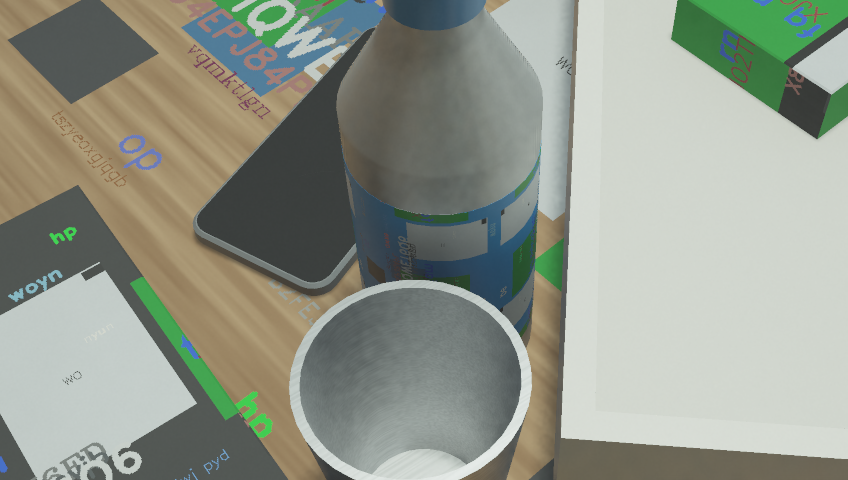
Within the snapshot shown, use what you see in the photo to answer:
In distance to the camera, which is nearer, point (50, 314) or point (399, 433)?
point (50, 314)

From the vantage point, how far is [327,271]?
0.475m

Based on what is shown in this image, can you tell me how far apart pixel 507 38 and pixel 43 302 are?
17.7 cm

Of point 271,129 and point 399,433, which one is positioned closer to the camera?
point 399,433

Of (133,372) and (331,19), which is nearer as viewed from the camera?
(133,372)

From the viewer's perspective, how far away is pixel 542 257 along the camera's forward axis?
1.590ft

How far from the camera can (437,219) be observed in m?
0.364

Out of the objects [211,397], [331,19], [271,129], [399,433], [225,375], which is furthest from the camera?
[331,19]

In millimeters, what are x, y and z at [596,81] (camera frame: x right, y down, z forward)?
(64, -59, 440)

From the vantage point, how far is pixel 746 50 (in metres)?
0.517

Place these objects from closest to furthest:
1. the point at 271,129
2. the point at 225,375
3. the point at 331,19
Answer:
the point at 225,375
the point at 271,129
the point at 331,19

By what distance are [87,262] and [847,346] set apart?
28.1 cm

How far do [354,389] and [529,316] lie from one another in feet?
0.280

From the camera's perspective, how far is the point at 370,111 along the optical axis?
0.350 meters

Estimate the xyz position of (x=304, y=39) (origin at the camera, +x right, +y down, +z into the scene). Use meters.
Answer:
(-0.058, -0.097, 0.571)

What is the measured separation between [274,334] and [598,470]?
15.6 centimetres

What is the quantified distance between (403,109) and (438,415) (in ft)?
0.401

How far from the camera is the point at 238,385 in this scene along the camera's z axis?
0.454 metres

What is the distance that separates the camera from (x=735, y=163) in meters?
0.507

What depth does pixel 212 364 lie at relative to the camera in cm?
46.0

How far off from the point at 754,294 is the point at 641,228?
0.174ft

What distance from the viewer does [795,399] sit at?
43.6 centimetres

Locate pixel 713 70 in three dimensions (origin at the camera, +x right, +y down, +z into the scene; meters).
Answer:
(0.133, -0.078, 0.542)
